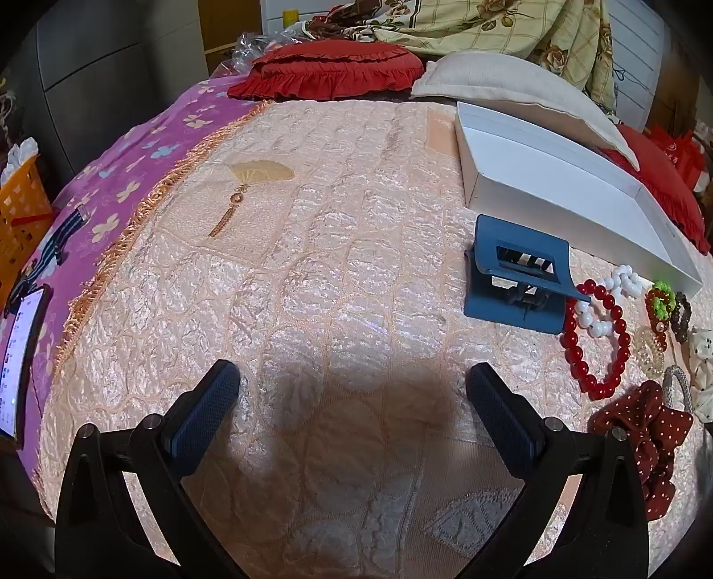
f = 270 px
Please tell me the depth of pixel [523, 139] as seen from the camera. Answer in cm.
Around 26.7 centimetres.
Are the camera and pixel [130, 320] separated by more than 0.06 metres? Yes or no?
Yes.
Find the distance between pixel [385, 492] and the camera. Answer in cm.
Around 8.2 centimetres.
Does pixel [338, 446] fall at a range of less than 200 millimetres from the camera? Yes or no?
Yes.
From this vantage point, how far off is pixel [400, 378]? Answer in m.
Around 0.109 metres.
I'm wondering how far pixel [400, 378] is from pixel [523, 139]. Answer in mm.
Around 349 millimetres.
